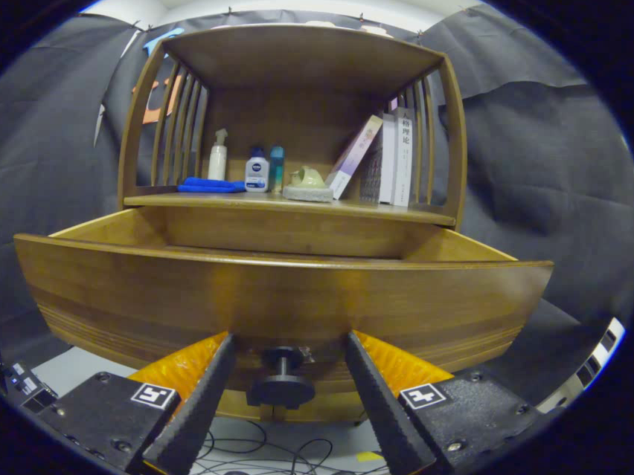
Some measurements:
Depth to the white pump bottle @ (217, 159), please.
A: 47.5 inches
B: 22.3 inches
B: 22.3 inches
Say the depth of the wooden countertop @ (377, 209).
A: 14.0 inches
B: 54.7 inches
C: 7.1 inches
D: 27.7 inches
A: 14.0 inches
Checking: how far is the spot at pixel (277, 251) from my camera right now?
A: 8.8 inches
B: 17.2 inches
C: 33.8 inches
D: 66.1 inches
B: 17.2 inches
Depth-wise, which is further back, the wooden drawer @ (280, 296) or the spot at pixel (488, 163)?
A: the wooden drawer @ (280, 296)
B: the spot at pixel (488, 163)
B: the spot at pixel (488, 163)
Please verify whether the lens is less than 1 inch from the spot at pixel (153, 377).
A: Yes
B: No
B: No
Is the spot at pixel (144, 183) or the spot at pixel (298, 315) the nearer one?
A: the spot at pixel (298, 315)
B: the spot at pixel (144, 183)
A: the spot at pixel (298, 315)
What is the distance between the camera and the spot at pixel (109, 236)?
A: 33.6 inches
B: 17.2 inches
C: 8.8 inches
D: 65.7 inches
C: 8.8 inches
